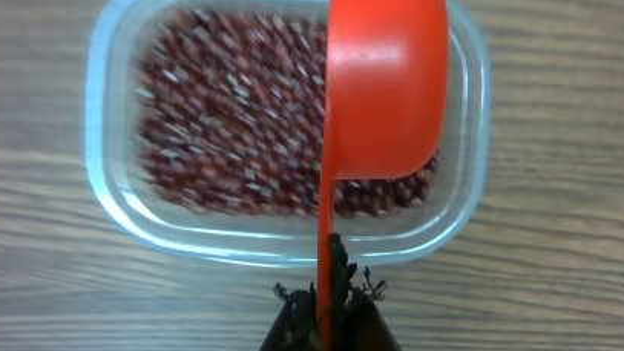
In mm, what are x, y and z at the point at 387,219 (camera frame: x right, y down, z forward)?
(34, 20, 225)

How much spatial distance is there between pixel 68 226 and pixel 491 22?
0.253 metres

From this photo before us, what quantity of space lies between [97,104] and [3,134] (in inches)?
4.33

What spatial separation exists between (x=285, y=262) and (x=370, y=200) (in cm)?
5.2

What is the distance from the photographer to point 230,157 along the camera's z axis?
23.0 centimetres

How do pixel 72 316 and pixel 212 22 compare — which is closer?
pixel 212 22

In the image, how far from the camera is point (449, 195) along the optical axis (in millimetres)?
202

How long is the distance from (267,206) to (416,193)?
69 mm

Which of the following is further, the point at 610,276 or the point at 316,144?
the point at 610,276

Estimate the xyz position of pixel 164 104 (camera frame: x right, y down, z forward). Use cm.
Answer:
(-6.4, -3.1, 22.1)

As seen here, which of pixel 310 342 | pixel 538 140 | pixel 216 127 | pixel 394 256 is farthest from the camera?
pixel 538 140

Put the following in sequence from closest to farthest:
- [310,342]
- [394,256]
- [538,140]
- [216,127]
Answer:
[310,342]
[394,256]
[216,127]
[538,140]

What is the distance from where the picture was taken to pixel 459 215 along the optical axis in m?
0.198

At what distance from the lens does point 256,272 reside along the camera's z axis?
0.912 ft

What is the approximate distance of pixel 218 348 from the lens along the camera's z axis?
0.927ft

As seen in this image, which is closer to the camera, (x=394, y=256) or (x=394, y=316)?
(x=394, y=256)

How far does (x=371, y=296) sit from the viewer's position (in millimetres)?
276

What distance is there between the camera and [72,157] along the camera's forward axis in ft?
0.891

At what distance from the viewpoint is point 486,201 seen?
270 mm

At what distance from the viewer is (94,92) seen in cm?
19.5

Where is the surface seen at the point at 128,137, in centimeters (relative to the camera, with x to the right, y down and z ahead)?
(-7.9, -1.7, 22.0)

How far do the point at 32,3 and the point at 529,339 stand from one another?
0.325m

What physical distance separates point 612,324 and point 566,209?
2.83 inches
